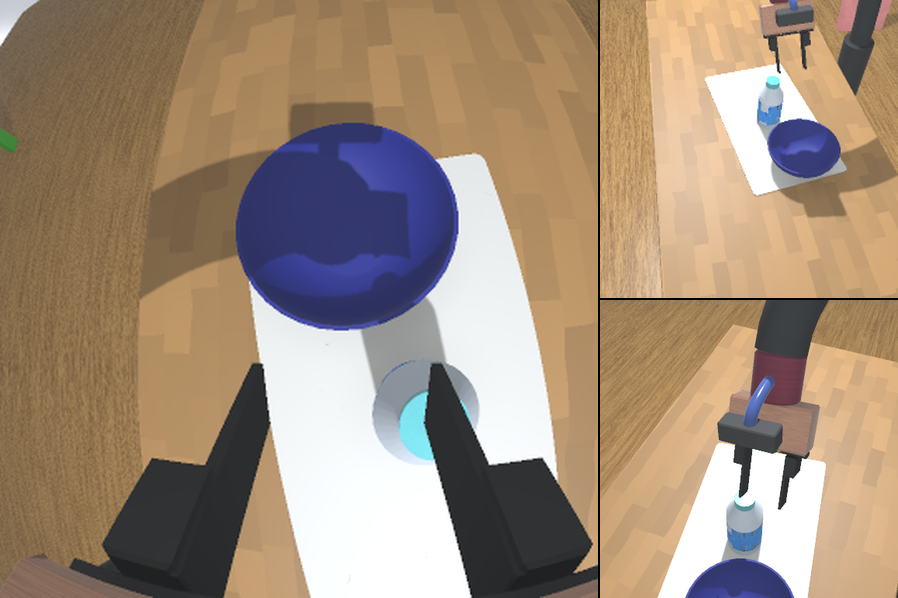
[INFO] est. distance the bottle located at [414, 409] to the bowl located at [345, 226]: 182 mm
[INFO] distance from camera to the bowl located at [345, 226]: 289 mm
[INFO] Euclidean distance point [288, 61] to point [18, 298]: 2089 mm
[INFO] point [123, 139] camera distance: 1660 mm
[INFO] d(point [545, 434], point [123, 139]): 2041 mm
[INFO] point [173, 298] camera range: 325 mm
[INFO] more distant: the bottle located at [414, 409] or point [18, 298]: point [18, 298]
